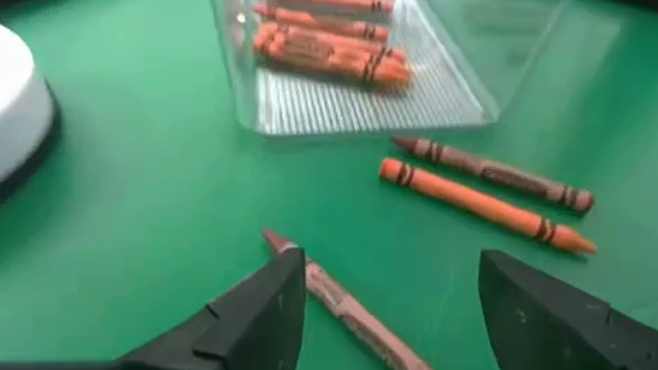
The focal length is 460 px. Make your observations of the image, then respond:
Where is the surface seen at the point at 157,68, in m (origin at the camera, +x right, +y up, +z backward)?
(-0.090, 0.061, -0.246)

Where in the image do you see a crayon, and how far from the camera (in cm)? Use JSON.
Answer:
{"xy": [370, 331], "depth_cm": 14.3}

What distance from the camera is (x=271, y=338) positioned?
0.245 feet

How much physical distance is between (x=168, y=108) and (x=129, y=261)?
0.089m

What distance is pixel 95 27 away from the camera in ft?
0.890

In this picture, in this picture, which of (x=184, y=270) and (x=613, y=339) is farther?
(x=184, y=270)

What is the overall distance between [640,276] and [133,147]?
8.46 inches

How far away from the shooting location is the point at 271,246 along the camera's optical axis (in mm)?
169

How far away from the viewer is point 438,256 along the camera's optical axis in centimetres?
17.2

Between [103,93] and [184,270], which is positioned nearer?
[184,270]

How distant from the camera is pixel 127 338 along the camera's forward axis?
142mm

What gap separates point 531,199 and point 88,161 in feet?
0.621

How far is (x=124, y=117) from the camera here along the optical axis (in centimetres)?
21.6

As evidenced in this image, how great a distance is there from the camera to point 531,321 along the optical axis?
7.9cm

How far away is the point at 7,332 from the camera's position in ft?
0.464

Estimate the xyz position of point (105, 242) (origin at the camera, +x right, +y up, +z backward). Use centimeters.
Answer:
(-8.0, -2.0, -16.7)

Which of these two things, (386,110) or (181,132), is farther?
(386,110)

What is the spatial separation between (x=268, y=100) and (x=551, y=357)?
185 millimetres
